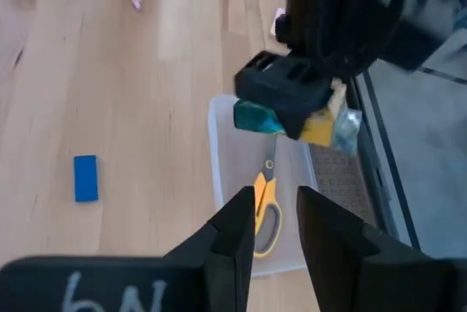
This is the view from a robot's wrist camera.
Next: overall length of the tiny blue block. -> 0.049 metres, roughly.
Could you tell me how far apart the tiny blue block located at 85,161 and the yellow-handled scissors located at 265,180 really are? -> About 0.215 metres apart.
